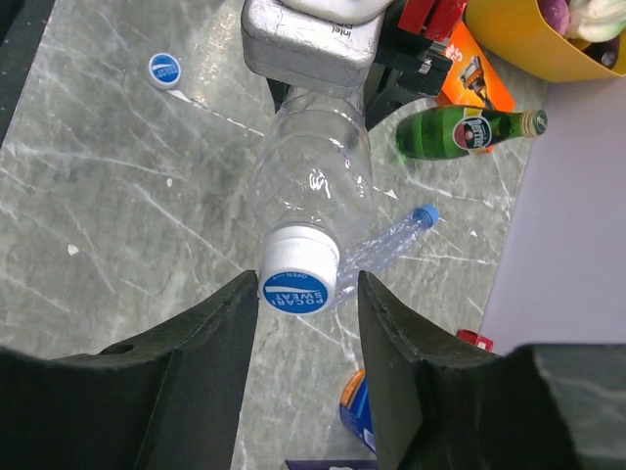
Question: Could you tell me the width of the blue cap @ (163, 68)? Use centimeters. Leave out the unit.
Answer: 2.9

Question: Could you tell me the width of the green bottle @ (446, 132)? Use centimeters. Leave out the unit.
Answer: 5.2

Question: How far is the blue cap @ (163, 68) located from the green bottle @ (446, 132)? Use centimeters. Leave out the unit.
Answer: 31.5

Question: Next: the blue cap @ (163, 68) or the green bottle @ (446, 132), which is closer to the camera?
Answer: blue cap

